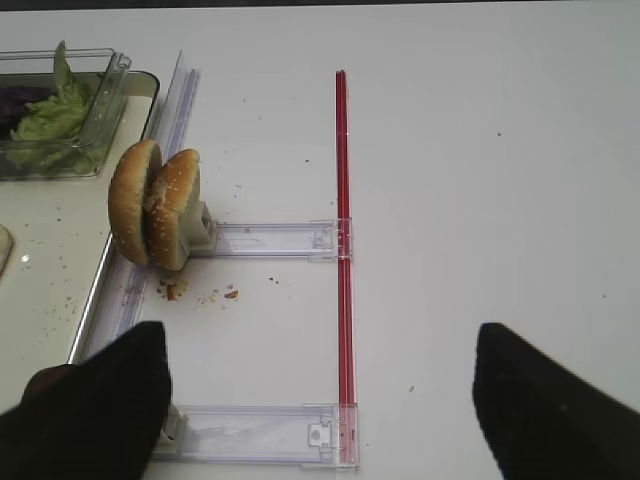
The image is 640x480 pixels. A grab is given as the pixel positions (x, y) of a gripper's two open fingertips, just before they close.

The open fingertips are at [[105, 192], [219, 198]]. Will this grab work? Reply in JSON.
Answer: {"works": true}

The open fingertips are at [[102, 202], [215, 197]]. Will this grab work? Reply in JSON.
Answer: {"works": true}

